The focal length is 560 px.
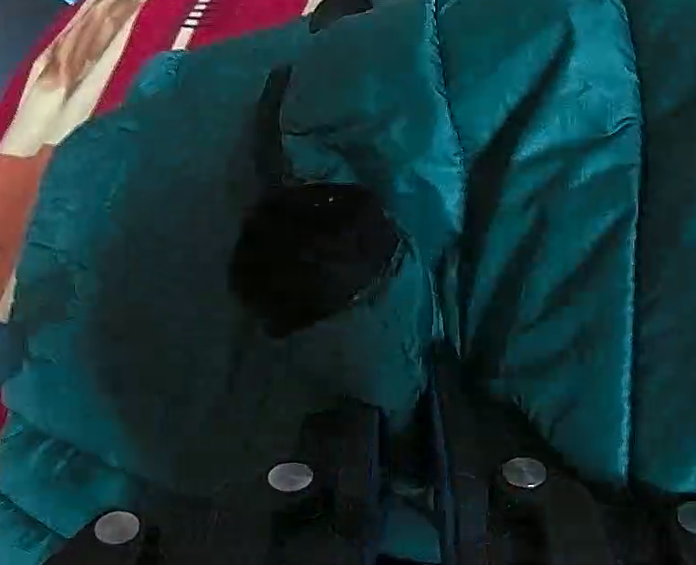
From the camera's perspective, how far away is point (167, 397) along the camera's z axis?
0.165m

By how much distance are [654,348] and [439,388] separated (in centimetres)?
3.8

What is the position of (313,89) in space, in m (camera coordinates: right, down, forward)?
(-0.010, -0.050, 0.141)

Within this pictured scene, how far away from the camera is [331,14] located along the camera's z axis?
0.248 metres

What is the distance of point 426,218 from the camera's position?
0.365 ft

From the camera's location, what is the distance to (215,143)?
193 millimetres

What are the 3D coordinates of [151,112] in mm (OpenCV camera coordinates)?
(-93, -77, 244)

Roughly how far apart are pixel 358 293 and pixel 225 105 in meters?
0.134

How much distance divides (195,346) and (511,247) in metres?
0.099

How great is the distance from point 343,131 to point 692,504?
106mm

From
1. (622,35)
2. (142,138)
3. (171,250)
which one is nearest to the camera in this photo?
(622,35)

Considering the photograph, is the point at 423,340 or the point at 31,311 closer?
the point at 423,340

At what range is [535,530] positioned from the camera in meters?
0.065

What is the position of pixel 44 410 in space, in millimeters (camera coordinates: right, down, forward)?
(-130, 57, 213)

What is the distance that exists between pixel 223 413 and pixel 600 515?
107 millimetres

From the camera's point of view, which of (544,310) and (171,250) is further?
(171,250)

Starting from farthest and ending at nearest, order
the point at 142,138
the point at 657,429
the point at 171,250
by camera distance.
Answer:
the point at 142,138, the point at 171,250, the point at 657,429

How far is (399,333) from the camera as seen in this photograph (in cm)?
10.3

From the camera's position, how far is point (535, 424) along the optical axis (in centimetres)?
8.8

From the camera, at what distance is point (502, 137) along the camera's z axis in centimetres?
11.0

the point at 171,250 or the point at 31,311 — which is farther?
the point at 31,311

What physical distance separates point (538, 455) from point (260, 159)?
0.122m

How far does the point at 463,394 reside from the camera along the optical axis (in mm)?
96
